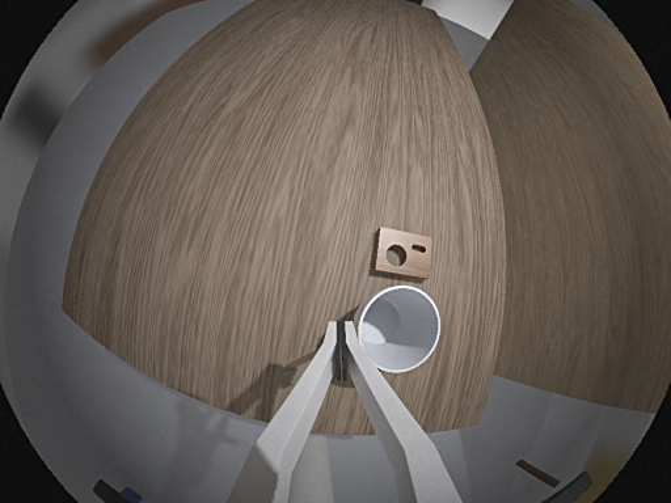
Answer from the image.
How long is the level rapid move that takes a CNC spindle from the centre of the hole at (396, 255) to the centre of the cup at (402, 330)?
3.0 in.
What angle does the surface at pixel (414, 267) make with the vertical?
89 deg.
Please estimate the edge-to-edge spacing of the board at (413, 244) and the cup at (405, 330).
1.0 in.
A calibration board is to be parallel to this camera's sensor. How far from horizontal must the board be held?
13 deg.
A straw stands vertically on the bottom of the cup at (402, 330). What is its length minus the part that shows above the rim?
2.7 in.
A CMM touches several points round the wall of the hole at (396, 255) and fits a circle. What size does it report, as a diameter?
1.0 in.
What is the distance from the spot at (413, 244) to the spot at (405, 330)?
3.8 in.
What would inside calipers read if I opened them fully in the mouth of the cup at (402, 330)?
2.7 in.
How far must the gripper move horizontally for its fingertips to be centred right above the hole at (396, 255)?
3.9 in.
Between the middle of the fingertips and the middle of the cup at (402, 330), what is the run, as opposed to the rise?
2.1 in.
